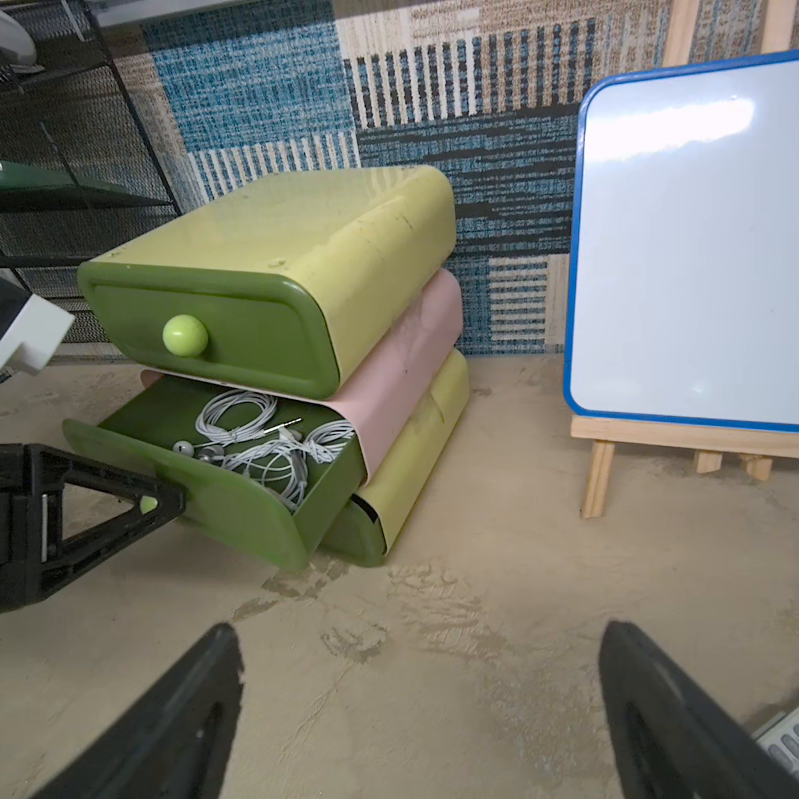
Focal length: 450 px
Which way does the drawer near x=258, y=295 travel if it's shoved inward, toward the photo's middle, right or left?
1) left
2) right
2
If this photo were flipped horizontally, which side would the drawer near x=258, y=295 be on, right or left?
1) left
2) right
2
